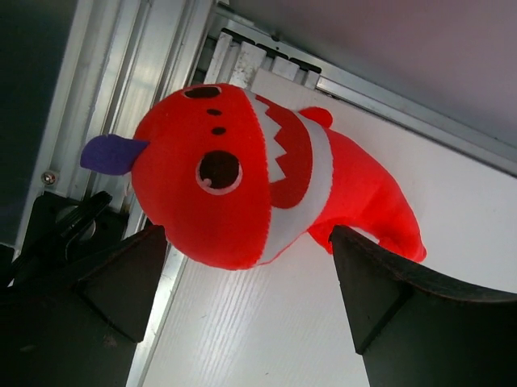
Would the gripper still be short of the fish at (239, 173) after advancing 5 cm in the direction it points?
no

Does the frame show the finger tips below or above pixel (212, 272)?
above

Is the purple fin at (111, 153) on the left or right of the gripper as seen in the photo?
left

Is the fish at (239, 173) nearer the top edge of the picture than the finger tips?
yes

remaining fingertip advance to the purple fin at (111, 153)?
4.3 cm

